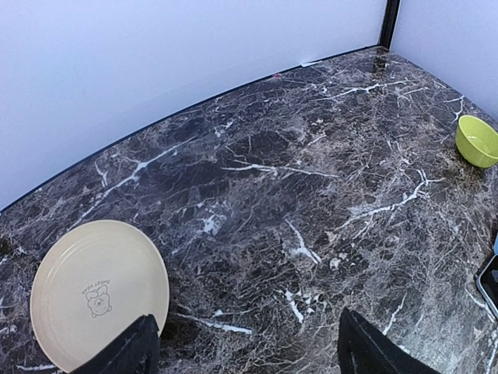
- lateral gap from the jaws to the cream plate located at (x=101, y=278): left 179 mm
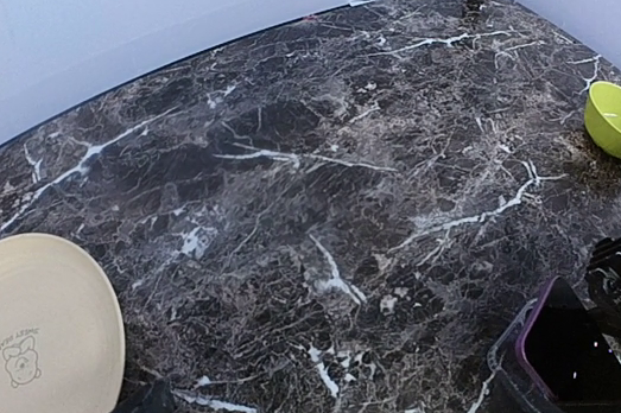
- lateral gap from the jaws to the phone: right 154 mm
